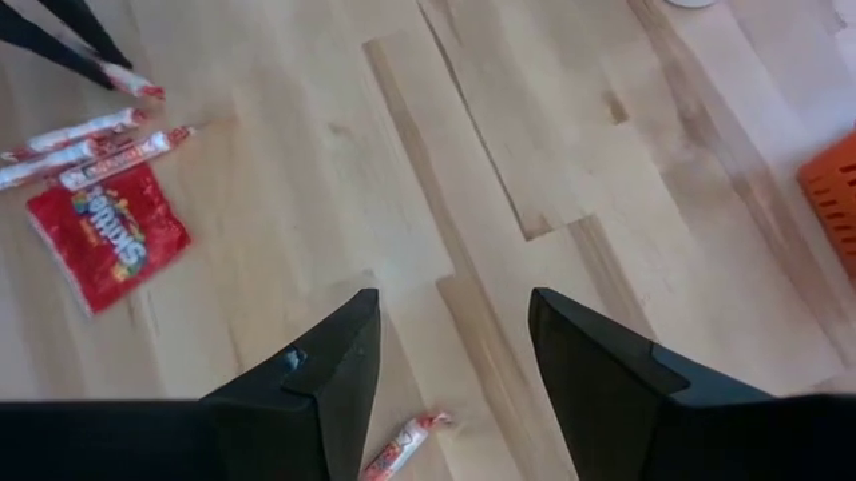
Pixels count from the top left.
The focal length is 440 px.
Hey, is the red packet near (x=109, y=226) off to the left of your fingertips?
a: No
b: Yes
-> b
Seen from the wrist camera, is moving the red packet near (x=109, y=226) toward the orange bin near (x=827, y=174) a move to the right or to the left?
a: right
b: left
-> a
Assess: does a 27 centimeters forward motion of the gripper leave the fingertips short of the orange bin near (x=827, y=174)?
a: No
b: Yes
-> a
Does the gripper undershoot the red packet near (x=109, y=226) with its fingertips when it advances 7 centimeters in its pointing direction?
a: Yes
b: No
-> a
